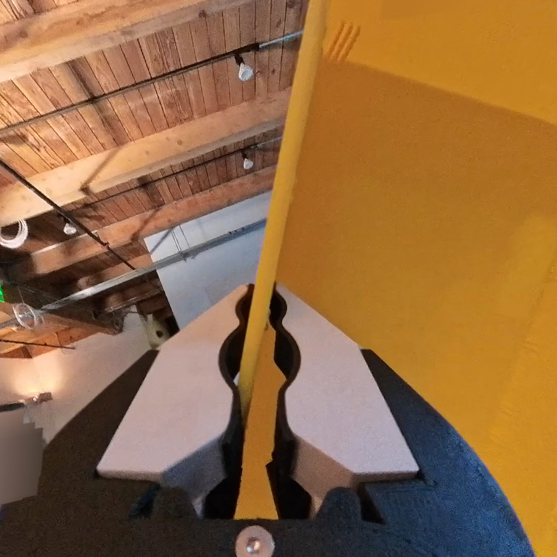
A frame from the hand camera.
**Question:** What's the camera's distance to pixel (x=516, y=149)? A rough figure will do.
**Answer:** Roughly 21 cm from the viewpoint.

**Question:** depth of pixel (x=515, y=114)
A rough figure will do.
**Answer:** Its depth is about 21 cm.

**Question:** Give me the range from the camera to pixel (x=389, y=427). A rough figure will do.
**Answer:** Pixel (x=389, y=427) sits about 7 cm away.

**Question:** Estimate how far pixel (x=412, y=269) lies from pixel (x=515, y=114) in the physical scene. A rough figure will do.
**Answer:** Estimated: 10 cm.

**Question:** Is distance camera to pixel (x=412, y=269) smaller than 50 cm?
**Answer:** yes

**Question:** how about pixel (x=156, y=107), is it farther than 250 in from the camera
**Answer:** no

